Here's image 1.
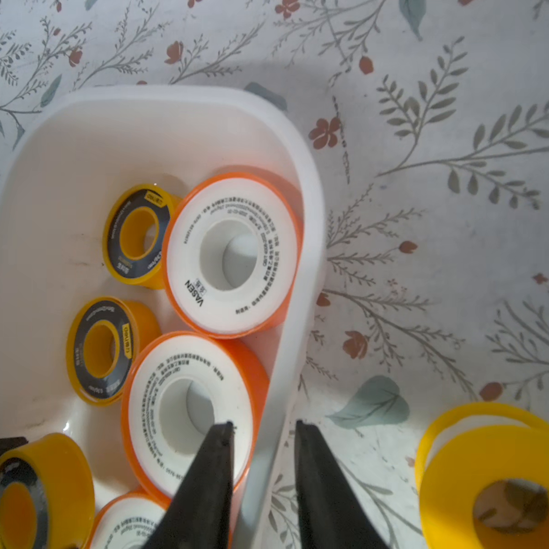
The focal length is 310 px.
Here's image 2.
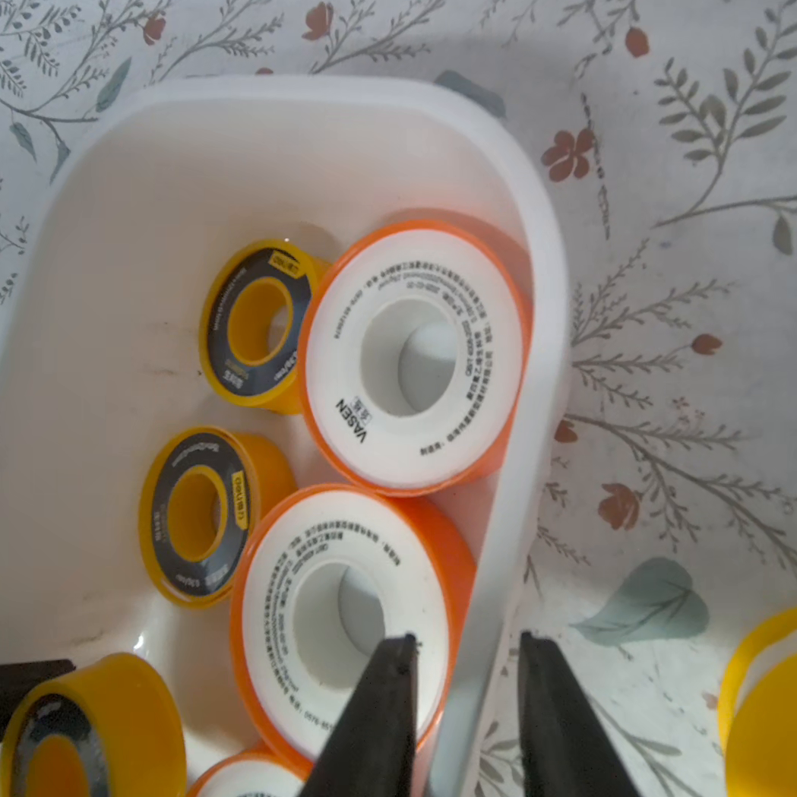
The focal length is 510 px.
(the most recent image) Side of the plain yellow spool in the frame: left.
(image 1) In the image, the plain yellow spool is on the left.
